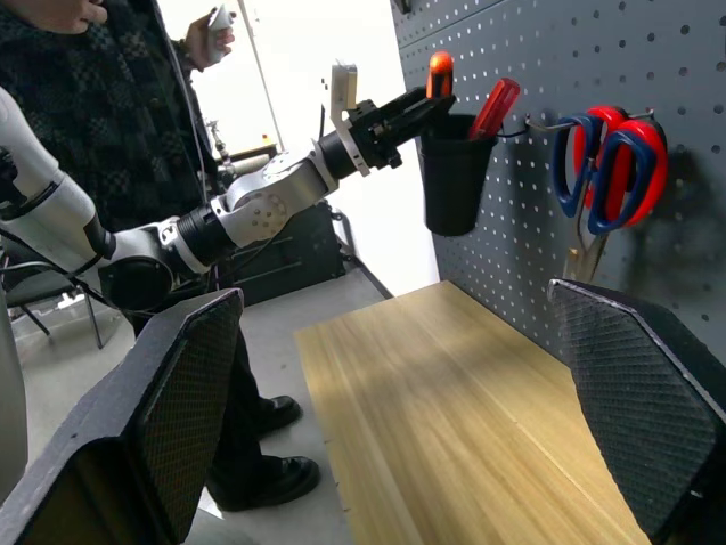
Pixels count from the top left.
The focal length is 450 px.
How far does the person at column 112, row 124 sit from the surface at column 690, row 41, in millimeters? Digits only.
843
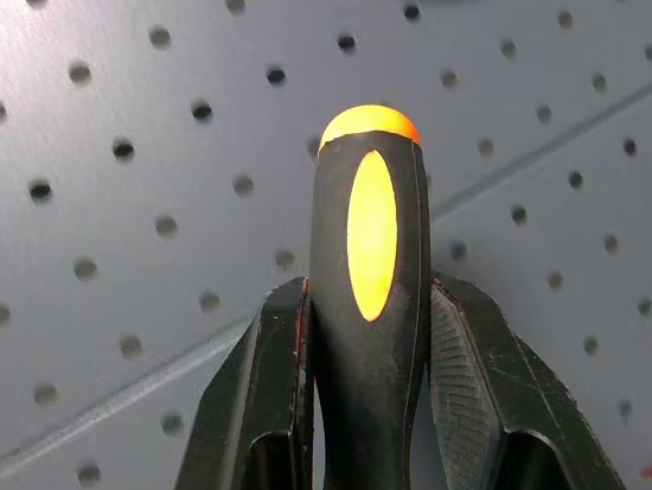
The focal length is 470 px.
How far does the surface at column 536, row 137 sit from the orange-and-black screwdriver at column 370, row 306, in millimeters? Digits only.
106
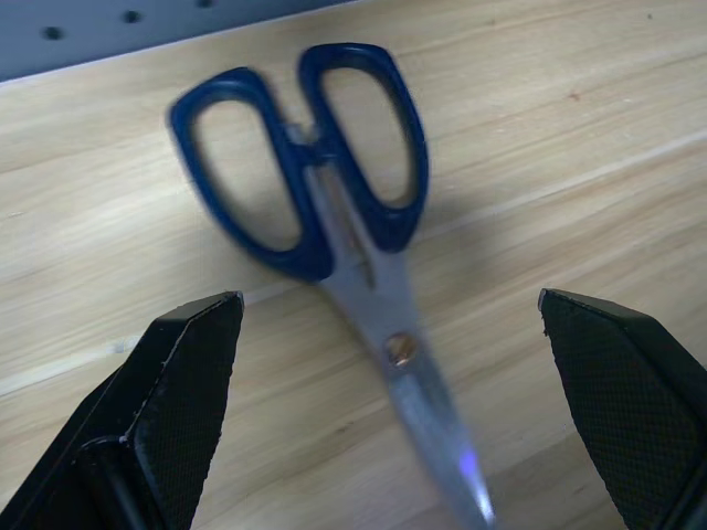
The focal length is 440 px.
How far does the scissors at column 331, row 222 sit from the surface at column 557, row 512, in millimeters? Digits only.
119
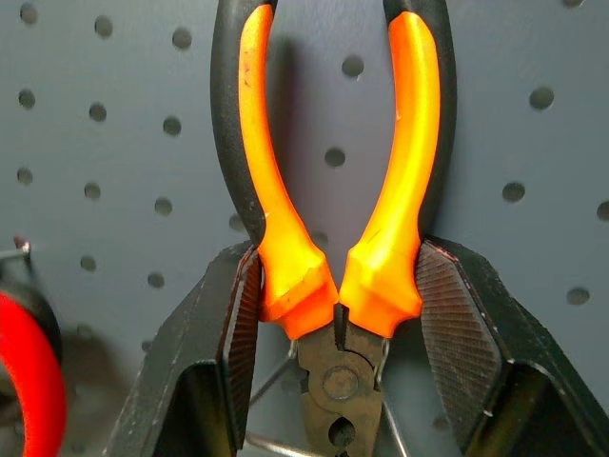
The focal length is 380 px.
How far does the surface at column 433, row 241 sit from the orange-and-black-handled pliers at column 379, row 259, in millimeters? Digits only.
14
